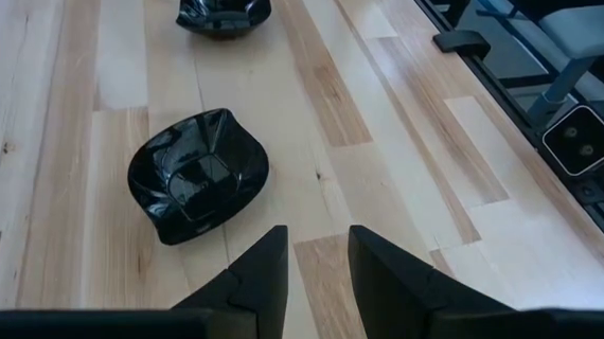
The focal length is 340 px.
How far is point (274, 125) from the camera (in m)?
0.287
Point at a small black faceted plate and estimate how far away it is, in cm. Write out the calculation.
Position in the image: (198, 167)
Opposite edges: (142, 208), (253, 139)
Size in the image = √((253 − 142)² + (208 − 139)²) = 131 px
Real size ≈ 8.7 cm
Depth = focal length × real size ÷ size in the image = 340 × 8.7 ÷ 131 = 22.6 cm
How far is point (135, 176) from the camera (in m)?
0.218
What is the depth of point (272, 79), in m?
0.320
